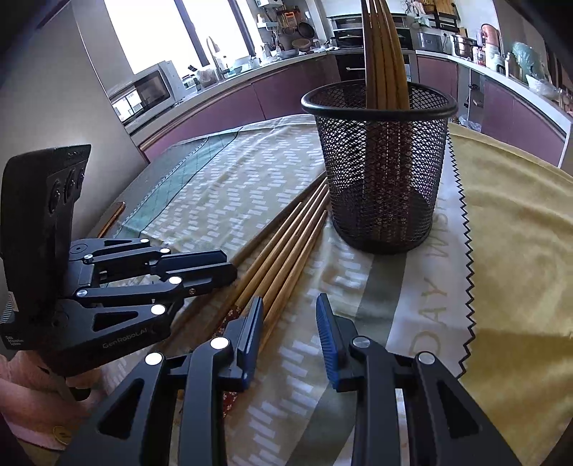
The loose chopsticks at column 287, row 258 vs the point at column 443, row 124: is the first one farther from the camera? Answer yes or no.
yes
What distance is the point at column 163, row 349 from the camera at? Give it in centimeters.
~13.8cm
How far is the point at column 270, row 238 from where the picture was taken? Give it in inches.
~7.0in
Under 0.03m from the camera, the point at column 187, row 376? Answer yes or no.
no
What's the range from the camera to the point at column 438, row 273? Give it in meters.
~0.118m
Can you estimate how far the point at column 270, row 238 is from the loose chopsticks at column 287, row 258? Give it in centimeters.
~3.0cm
